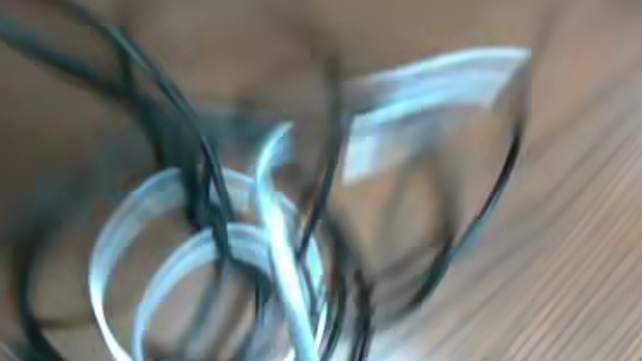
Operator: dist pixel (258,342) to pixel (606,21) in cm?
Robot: 29 centimetres
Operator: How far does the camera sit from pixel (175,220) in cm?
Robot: 27 centimetres
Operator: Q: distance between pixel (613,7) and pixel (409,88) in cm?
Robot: 15 centimetres
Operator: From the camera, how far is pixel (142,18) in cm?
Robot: 29 centimetres
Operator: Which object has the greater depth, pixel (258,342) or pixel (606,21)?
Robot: pixel (606,21)
